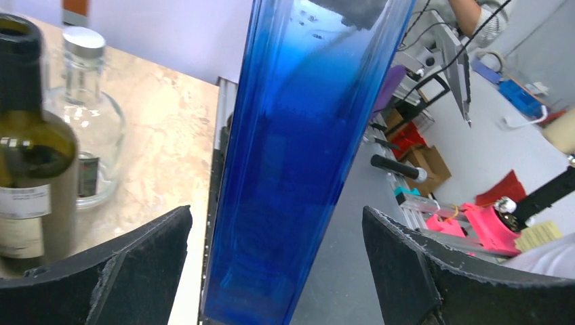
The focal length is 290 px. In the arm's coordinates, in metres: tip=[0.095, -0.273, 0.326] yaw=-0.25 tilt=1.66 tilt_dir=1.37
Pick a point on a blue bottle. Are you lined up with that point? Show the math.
Blue bottle: pixel (322, 44)
Spot straight below the gripper: (264, 228)
Error right in the image ~ -0.016 m (measured parallel to the ground, though from here the point appears right of the landing spot)
Error up in the image ~ 0.026 m
Image right, in the arm's axes = (cos(yaw), sin(yaw)) = (cos(-0.25), sin(-0.25)) = (0.969, -0.247)
Image up, in the arm's axes = (-sin(yaw), cos(yaw)) = (0.247, 0.969)
Move = error right * image right + error up * image up = -0.016 * (0.969, -0.247) + 0.026 * (0.247, 0.969) = (-0.009, 0.029) m
Goal = tip + move = (0.095, -0.273) + (-0.009, 0.029) = (0.086, -0.244) m
Length of the move = sqrt((-0.009)**2 + 0.029**2) = 0.030 m
Lined up (within 0.02 m)? 0.030 >= 0.02, so no
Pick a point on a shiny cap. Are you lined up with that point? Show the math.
Shiny cap: pixel (85, 42)
Spot straight below the gripper: (264, 228)
Error right in the image ~ -0.177 m
Error up in the image ~ 0.187 m
Image right, in the arm's axes = (cos(yaw), sin(yaw)) = (cos(-0.25), sin(-0.25)) = (0.969, -0.247)
Image up, in the arm's axes = (-sin(yaw), cos(yaw)) = (0.247, 0.969)
Move = error right * image right + error up * image up = -0.177 * (0.969, -0.247) + 0.187 * (0.247, 0.969) = (-0.125, 0.225) m
Goal = tip + move = (0.095, -0.273) + (-0.125, 0.225) = (-0.030, -0.048) m
Length of the move = sqrt((-0.125)**2 + 0.225**2) = 0.257 m
Lined up (within 0.02 m)? 0.257 >= 0.02, so no
